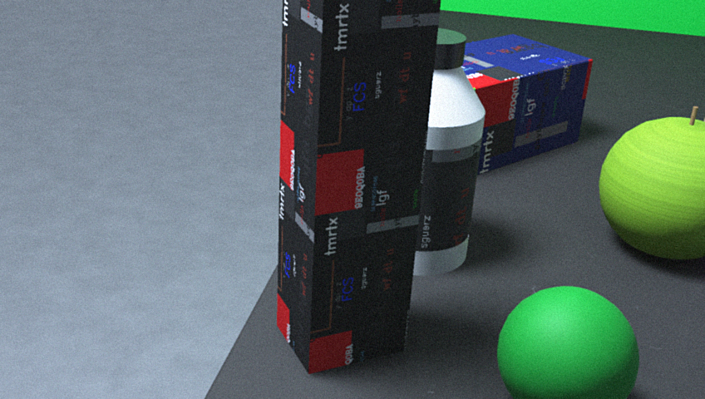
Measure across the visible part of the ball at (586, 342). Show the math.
True size ≈ 5.4 cm
Edge pixels: (498, 342), (637, 342)
Size in pixels = 637 - 498 = 139 px
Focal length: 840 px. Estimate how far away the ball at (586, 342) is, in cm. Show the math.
Distance from the camera = focal length × true size / size in pixels = 840 × 5.4 / 139 = 32.6 cm
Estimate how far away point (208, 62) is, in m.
3.098
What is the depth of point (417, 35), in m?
0.321
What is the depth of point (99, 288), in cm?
172.1
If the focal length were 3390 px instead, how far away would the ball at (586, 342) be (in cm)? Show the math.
Distance from the camera = focal length × true size / size in pixels = 3390 × 5.4 / 139 = 131.7 cm
